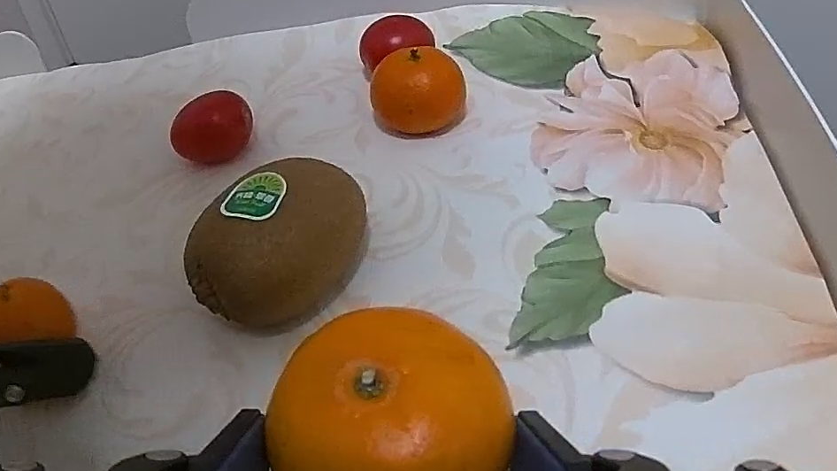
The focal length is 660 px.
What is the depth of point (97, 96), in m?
0.33
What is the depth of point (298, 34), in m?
0.32
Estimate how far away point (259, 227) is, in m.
0.19
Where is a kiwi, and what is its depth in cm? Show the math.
Position in the image: (275, 249)
Opposite edges: (211, 311), (348, 174)
Size in the image = √((348 − 211)² + (311 − 174)²) = 194 px
True size ≈ 6.0 cm
Distance from the camera = focal length × true size ÷ size in the image = 660 × 6.0 ÷ 194 = 20.4 cm
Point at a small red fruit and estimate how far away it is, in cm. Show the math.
Position in the image: (211, 129)
Opposite edges: (211, 91), (211, 164)
Size in the image = 164 − 91 = 73 px
True size ≈ 3.0 cm
Distance from the camera = focal length × true size ÷ size in the image = 660 × 3.0 ÷ 73 = 27.1 cm
